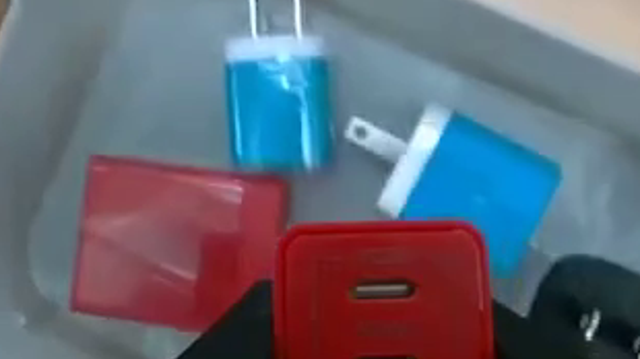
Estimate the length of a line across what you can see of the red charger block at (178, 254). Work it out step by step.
Actual size ~ 4.3 cm
Endpoints: (169, 326), (189, 169)
Size in the image = sqrt((189 - 169)**2 + (326 - 169)**2) = 158 px
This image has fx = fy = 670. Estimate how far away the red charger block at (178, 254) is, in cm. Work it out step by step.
Distance from the camera = focal length * actual size / size in the image = 670 * 4.3 / 158 = 18.2 cm
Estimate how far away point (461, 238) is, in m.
0.09
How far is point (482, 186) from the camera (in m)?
0.17
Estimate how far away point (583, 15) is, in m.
0.20
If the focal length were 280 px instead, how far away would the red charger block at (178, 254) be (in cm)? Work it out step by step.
Distance from the camera = focal length * actual size / size in the image = 280 * 4.3 / 158 = 7.6 cm
